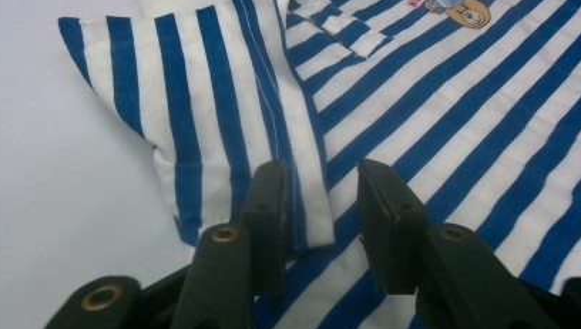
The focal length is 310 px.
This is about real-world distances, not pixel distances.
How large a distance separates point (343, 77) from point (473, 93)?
61mm

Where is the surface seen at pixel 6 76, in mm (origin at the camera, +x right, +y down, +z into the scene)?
(-124, -39, 135)

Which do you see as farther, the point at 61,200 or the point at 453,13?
the point at 453,13

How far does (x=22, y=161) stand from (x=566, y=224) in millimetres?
204

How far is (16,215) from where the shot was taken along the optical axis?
0.346 ft

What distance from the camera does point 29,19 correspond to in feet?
0.51

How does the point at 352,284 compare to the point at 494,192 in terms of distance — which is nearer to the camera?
the point at 352,284

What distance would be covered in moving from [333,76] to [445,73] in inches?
2.18

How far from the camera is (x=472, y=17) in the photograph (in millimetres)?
172

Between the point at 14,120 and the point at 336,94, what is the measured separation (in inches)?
5.23

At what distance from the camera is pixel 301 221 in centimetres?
9.5

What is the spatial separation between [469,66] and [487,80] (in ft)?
0.04

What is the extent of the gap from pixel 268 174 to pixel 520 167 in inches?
4.22

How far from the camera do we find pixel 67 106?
129mm

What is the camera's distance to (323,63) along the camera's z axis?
5.71 inches

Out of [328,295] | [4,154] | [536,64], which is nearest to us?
[328,295]

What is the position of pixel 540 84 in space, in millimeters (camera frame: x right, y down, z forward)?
(122, -39, 149)

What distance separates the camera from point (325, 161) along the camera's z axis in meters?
0.11

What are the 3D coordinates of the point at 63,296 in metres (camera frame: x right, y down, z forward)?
(-0.070, 0.041, 0.094)

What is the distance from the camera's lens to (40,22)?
0.15 metres

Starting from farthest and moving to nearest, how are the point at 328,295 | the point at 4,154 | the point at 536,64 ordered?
the point at 536,64
the point at 4,154
the point at 328,295

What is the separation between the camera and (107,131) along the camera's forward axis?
0.12 meters

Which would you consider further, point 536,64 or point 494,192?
point 536,64
